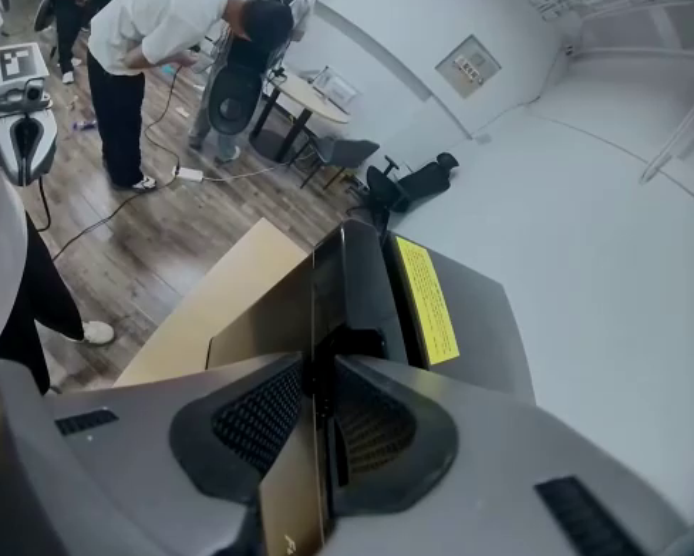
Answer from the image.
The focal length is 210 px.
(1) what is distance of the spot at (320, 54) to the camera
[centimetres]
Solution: Approximately 165.5 cm.
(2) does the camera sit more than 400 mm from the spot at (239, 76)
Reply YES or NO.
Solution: YES.
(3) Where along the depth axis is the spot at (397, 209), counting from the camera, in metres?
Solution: I'd estimate 2.266 m.
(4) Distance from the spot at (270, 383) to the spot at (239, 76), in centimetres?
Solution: I'd say 160.5 cm.
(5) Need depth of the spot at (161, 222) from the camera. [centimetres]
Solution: About 100.9 cm from the camera.
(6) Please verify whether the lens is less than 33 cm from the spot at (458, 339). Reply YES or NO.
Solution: YES.
